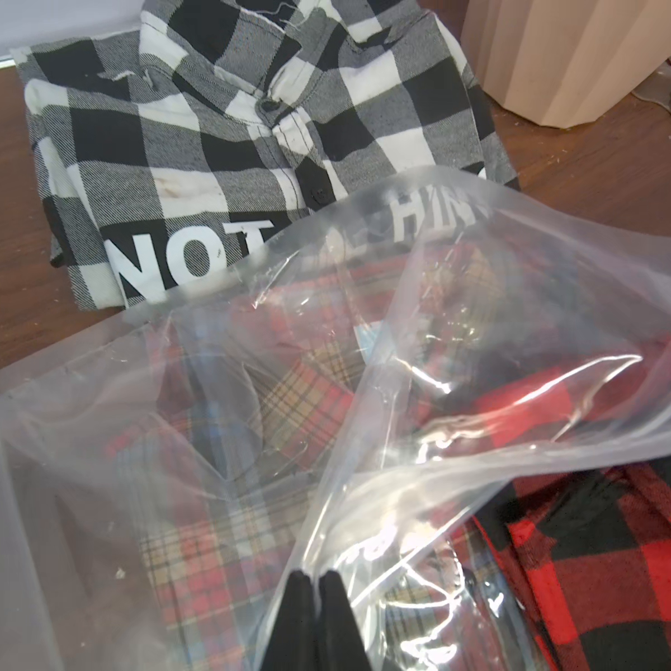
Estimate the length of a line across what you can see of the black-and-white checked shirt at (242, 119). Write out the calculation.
True span: about 29.2 cm
Edges: (39, 189), (459, 46)
Span in the image = sqrt((459 - 39)^2 + (189 - 46)^2) = 444 px
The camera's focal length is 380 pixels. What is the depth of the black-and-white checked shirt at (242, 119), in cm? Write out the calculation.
Depth = focal length * true span / span in the image = 380 * 29.2 / 444 = 25.0 cm
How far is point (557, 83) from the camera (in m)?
0.291
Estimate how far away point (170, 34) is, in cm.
25.5
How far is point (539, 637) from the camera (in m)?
0.186
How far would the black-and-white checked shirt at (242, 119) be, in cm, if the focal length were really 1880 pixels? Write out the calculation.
Depth = focal length * true span / span in the image = 1880 * 29.2 / 444 = 123.6 cm
